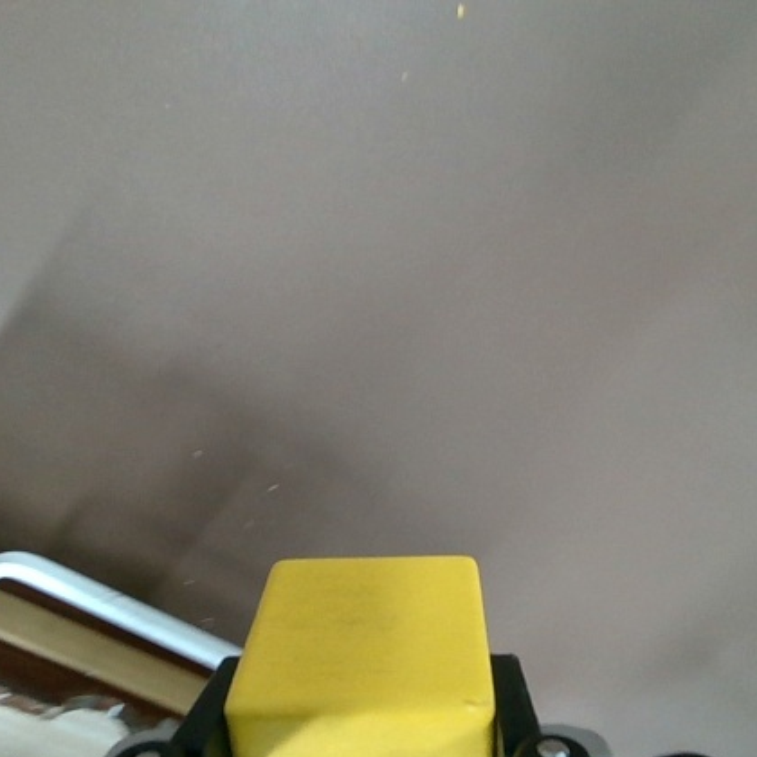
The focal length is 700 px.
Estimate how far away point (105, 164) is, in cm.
39.1
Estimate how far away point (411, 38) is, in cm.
38.8
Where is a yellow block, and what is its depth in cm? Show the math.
Position in the image: (361, 703)
Edge pixels: (226, 711), (492, 711)
Span in pixels = 492 - 226 = 266 px
Real span ~ 5.0 cm
Depth = focal length * real span / span in pixels = 700 * 5.0 / 266 = 13.2 cm
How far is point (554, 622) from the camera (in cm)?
56.8
